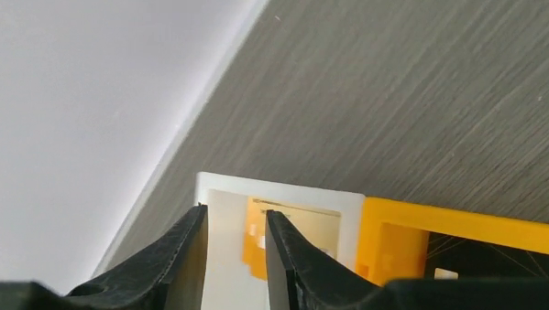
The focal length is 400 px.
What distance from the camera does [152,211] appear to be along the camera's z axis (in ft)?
1.43

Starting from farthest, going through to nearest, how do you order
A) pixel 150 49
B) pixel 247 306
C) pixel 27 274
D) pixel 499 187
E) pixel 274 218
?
pixel 27 274, pixel 150 49, pixel 247 306, pixel 499 187, pixel 274 218

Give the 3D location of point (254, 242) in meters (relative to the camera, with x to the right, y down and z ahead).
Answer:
(-0.015, 0.064, 0.286)

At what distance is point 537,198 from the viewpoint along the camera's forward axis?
21.8cm

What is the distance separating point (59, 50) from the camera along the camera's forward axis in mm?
300

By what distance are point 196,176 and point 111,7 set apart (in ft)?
0.56

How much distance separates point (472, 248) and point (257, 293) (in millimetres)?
164

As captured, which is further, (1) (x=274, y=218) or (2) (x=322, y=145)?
(2) (x=322, y=145)

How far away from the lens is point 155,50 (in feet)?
1.15

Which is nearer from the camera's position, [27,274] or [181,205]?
[181,205]

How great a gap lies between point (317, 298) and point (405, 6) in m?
0.26

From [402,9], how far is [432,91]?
0.204 feet

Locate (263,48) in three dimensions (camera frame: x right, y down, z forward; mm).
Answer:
(-11, -94, 353)

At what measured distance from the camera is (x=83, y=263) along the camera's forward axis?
50.2 centimetres

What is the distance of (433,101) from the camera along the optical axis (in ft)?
0.84

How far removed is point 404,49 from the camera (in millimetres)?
273

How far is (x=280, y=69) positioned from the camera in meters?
0.34

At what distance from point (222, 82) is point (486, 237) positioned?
279 millimetres

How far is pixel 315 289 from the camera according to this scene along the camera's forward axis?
75 millimetres

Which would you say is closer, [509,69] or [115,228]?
[509,69]

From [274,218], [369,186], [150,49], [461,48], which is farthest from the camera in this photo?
[150,49]

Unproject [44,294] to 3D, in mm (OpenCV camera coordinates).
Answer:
(-23, 14, 36)

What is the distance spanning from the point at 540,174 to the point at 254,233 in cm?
17.4
